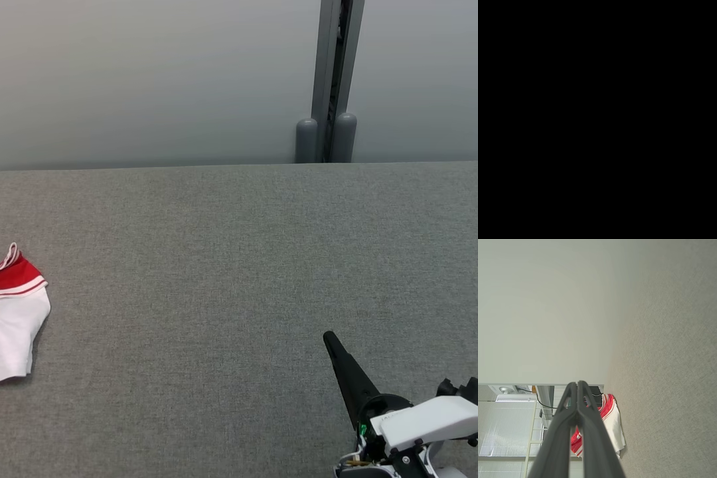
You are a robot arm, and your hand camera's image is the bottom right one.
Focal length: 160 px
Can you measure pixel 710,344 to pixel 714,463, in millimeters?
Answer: About 106mm, straight-line.
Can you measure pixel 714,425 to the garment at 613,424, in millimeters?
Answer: About 264mm, straight-line.
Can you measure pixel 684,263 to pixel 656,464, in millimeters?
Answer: About 271mm, straight-line.
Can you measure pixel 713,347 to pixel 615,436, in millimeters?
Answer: About 288mm, straight-line.
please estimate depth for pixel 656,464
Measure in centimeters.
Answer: 24.5cm, roughly.
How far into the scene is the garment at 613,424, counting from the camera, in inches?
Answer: I'd say 15.4in.
